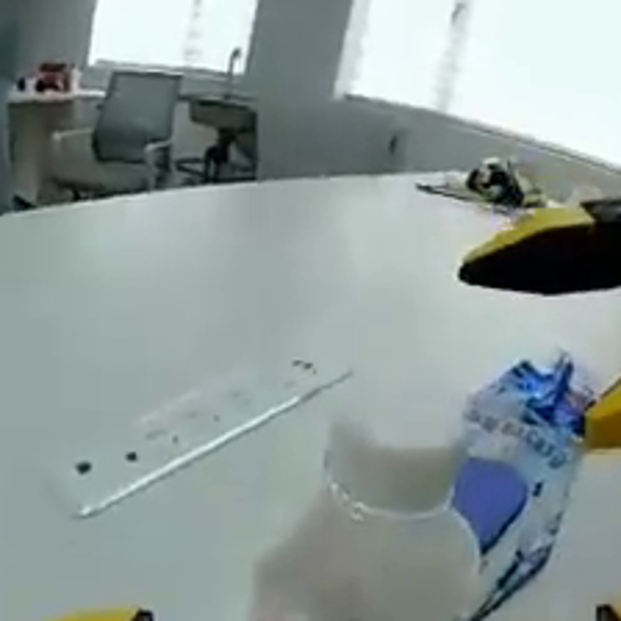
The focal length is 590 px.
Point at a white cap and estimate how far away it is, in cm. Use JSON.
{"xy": [392, 472], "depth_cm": 13.0}
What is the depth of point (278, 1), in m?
2.730
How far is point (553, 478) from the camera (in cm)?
41.8
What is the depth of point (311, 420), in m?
0.445
